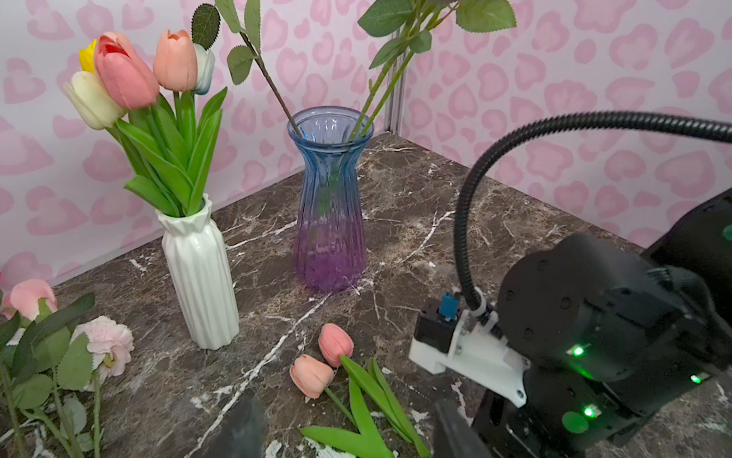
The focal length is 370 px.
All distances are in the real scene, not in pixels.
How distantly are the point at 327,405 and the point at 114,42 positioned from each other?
36.9cm

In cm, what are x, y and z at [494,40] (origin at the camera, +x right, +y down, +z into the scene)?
(25.2, -35.1, 73.9)

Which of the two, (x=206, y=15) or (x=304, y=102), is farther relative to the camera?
(x=304, y=102)

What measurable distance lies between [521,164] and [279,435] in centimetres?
67.8

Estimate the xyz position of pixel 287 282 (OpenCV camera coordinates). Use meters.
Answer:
(-0.116, 0.072, 0.541)

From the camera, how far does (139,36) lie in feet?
1.61

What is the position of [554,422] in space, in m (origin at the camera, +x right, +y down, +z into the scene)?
(0.126, 0.121, 0.266)

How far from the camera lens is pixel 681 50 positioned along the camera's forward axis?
1.853 ft

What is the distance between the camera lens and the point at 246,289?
526mm

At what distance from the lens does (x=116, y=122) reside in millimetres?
270

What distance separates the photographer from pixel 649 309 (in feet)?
0.66

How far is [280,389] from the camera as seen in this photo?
42.4cm

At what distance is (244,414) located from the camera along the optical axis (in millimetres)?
88

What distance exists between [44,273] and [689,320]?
720 mm

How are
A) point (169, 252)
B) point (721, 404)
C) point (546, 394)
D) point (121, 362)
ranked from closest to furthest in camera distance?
point (546, 394) → point (169, 252) → point (121, 362) → point (721, 404)

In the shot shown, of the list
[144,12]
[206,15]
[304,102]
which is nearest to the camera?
[206,15]

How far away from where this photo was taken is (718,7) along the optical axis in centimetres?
52.1

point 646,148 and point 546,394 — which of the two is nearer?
point 546,394

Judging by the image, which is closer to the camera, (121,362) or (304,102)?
(121,362)

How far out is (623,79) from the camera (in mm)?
627

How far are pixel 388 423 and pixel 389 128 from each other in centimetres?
71.9

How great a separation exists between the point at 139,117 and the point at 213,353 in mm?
283

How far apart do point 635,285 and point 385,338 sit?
32.6 centimetres
